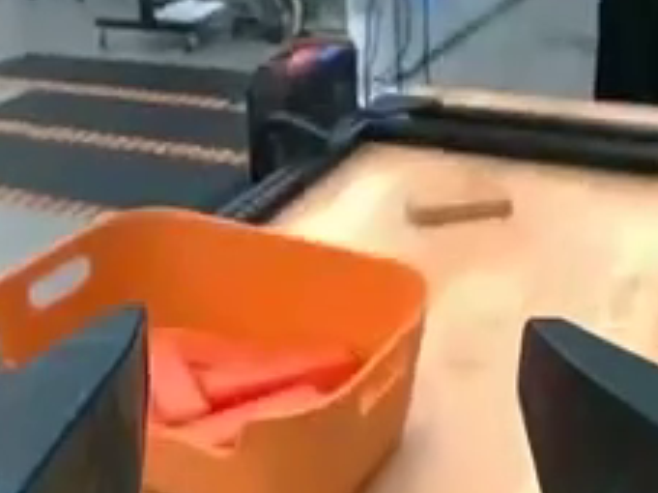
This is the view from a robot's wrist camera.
Input: Looking at this photo, what's the depth of the spot at pixel (242, 88)? [cm]
Output: 386.9 centimetres
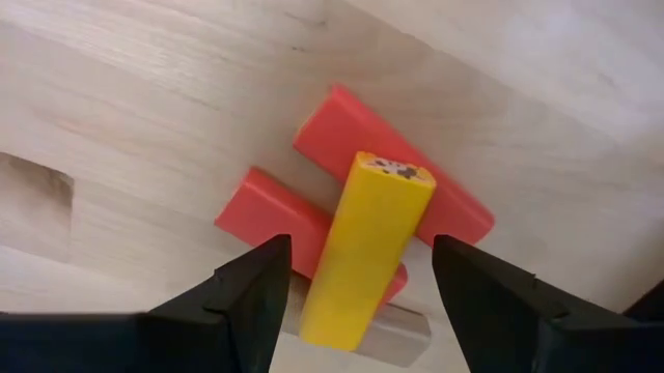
Input: Looking at this photo, what's the depth of the spot at pixel (472, 205)? [cm]
Output: 12.1 centimetres
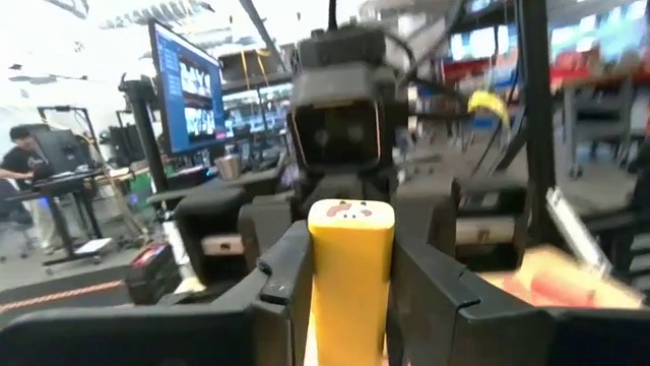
Input: Looking at this photo, what's the depth of the spot at pixel (47, 159)? [cm]
Output: 318.7 centimetres
